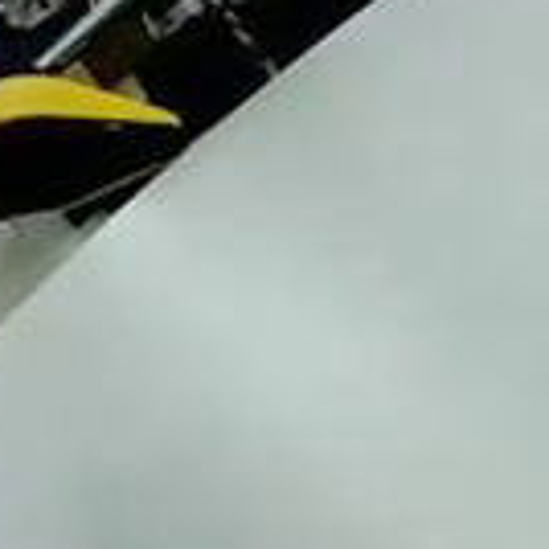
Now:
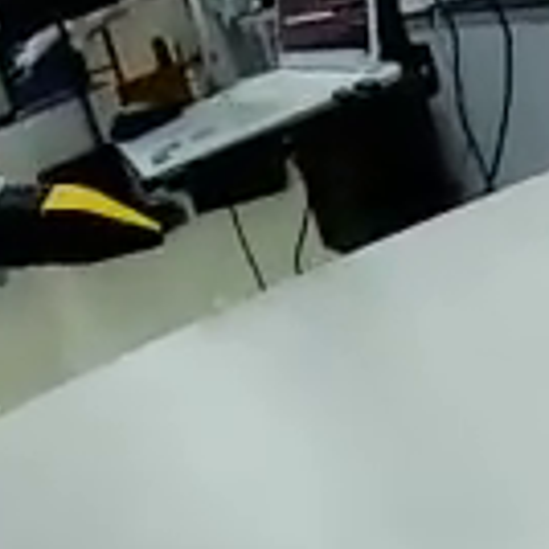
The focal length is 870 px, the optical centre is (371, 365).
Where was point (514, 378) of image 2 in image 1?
[526, 99]
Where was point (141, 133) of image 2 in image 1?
[53, 43]
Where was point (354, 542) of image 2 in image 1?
[350, 378]
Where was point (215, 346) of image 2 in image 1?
[158, 213]
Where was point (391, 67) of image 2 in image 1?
out of view
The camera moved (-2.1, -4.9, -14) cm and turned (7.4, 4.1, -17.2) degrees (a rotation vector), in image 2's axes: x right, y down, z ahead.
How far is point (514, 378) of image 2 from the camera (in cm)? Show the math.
Same point in image 1: (526, 99)
Lens distortion: too large to triangulate
Depth by eye ≈ 46.9 cm
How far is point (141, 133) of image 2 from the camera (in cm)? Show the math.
Same point in image 1: (53, 43)
Lens distortion: too large to triangulate
Depth by eye ≈ 100.0 cm
